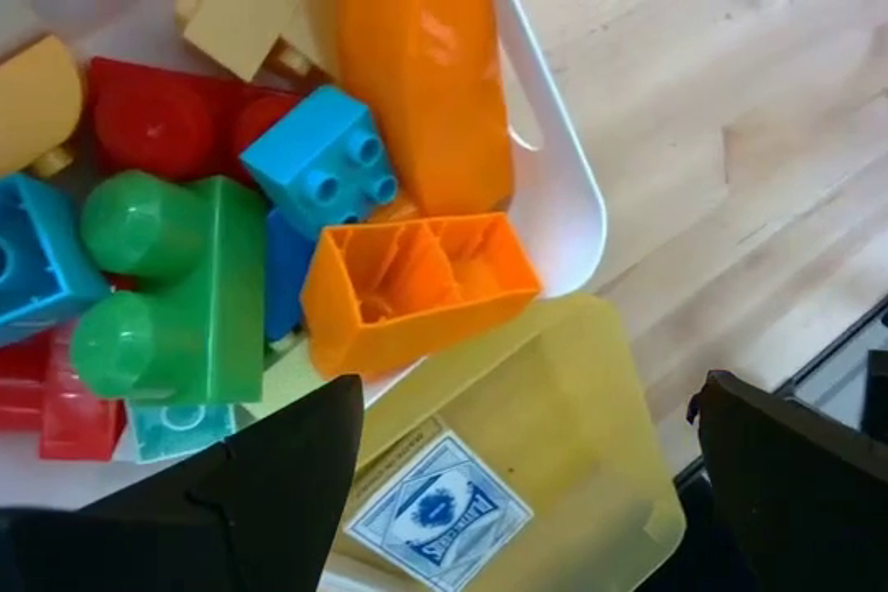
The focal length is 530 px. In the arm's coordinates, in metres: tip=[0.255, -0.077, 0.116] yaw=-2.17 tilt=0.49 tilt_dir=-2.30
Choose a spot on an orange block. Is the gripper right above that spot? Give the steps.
Orange block: pixel (416, 282)
Going straight down, the gripper lands at: (412, 288)
Offset right in the image ≈ 0.004 m
Offset up in the image ≈ 0.000 m
Image right, in the arm's axes = (cos(yaw), sin(yaw)) = (cos(-2.17), sin(-2.17)) = (-0.564, -0.826)
Image up, in the arm's axes = (-sin(yaw), cos(yaw)) = (0.826, -0.564)
Move = offset right × image right + offset up × image up = 0.004 × (-0.564, -0.826) + 0.000 × (0.826, -0.564) = (-0.002, -0.003) m
Target = tip + move = (0.255, -0.077) + (-0.002, -0.003) = (0.253, -0.080) m
Length of the move = √((-0.002)² + (-0.003)²) = 0.004 m
Lined up (within 0.02 m)? 0.004 < 0.02, so yes
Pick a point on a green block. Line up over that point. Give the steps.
Green block: pixel (168, 337)
Going straight down, the gripper lands at: (412, 288)
Offset right in the image ≈ -0.066 m
Offset up in the image ≈ 0.000 m
Image right, in the arm's axes = (cos(yaw), sin(yaw)) = (cos(-2.17), sin(-2.17)) = (-0.564, -0.826)
Image up, in the arm's axes = (-sin(yaw), cos(yaw)) = (0.826, -0.564)
Move = offset right × image right + offset up × image up = -0.066 × (-0.564, -0.826) + 0.000 × (0.826, -0.564) = (0.037, 0.055) m
Target = tip + move = (0.255, -0.077) + (0.037, 0.055) = (0.292, -0.022) m
Length of the move = √(0.037² + 0.055²) = 0.066 m
Lined up already (within 0.02 m)? 0.066 ≥ 0.02, so no
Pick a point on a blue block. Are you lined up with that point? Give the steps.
Blue block: pixel (25, 280)
Going straight down, the gripper lands at: (412, 288)
Offset right in the image ≈ -0.093 m
Offset up in the image ≈ 0.017 m
Image right, in the arm's axes = (cos(yaw), sin(yaw)) = (cos(-2.17), sin(-2.17)) = (-0.564, -0.826)
Image up, in the arm's axes = (-sin(yaw), cos(yaw)) = (0.826, -0.564)
Move = offset right × image right + offset up × image up = -0.093 × (-0.564, -0.826) + 0.017 × (0.826, -0.564) = (0.066, 0.067) m
Target = tip + move = (0.255, -0.077) + (0.066, 0.067) = (0.321, -0.010) m
Length of the move = √(0.066² + 0.067²) = 0.094 m
Lined up (within 0.02 m)? 0.094 ≥ 0.02, so no
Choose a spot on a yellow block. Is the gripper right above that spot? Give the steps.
Yellow block: pixel (15, 112)
Going straight down, the gripper lands at: (412, 288)
Offset right in the image ≈ -0.089 m
Offset up in the image ≈ 0.053 m
Image right, in the arm's axes = (cos(yaw), sin(yaw)) = (cos(-2.17), sin(-2.17)) = (-0.564, -0.826)
Image up, in the arm's axes = (-sin(yaw), cos(yaw)) = (0.826, -0.564)
Move = offset right × image right + offset up × image up = -0.089 × (-0.564, -0.826) + 0.053 × (0.826, -0.564) = (0.094, 0.044) m
Target = tip + move = (0.255, -0.077) + (0.094, 0.044) = (0.349, -0.033) m
Length of the move = √(0.094² + 0.044²) = 0.104 m
Lined up (within 0.02 m)? 0.104 ≥ 0.02, so no
